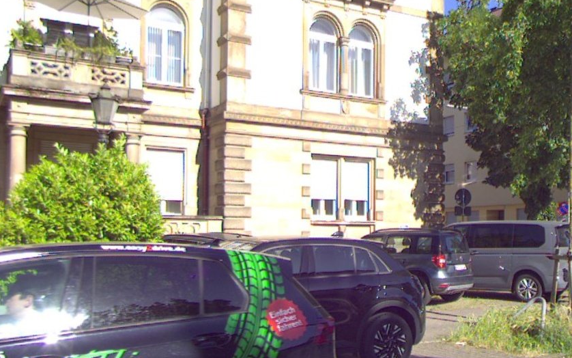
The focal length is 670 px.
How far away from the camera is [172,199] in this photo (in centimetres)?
2014

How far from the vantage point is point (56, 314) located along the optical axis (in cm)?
371

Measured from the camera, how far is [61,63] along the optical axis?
16.8 meters

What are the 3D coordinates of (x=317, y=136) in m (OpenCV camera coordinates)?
(0.93, -1.19, 19.91)

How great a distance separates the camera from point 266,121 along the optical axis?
19.2 metres

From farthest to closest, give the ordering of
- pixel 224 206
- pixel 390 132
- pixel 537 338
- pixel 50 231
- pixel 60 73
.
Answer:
pixel 390 132
pixel 224 206
pixel 60 73
pixel 50 231
pixel 537 338

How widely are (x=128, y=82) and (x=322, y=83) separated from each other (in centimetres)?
620

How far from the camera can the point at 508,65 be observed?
9.97 meters

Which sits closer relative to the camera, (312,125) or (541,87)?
(541,87)

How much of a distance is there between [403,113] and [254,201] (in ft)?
19.3

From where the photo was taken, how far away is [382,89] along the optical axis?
2114cm

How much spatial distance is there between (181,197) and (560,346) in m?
12.8

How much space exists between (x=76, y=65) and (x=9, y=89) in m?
1.62

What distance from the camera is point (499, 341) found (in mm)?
9179

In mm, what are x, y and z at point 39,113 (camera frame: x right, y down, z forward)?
(-5752, -1452, 16428)

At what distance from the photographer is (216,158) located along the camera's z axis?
18743mm

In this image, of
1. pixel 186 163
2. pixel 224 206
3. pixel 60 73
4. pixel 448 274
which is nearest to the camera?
pixel 448 274

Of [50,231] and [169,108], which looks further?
[169,108]

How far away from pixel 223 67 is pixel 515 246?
902cm

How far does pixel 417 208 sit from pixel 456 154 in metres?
18.1

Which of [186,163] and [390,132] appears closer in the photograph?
[186,163]

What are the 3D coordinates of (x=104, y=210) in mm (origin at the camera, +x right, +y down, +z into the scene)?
(-2879, 486, 10998)

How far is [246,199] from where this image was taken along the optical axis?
18.8 m
